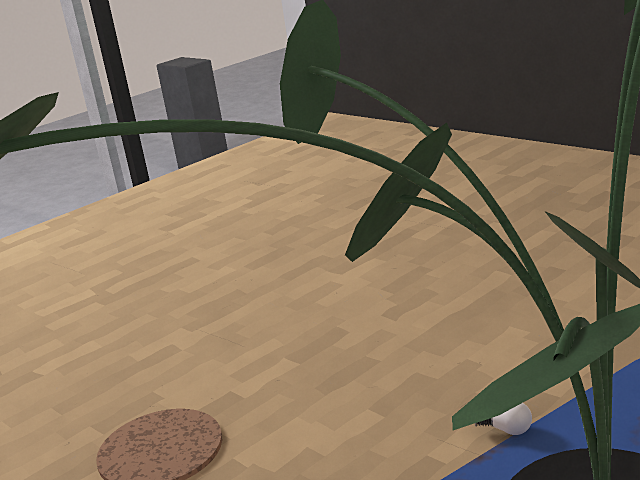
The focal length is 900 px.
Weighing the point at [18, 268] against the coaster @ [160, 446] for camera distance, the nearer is the coaster @ [160, 446].
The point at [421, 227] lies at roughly 93 centimetres from the camera.
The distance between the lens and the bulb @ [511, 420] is 58 centimetres.
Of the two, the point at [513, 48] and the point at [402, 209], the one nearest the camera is the point at [402, 209].
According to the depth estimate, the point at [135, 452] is 63 centimetres from the camera.
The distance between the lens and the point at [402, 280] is 83 centimetres.
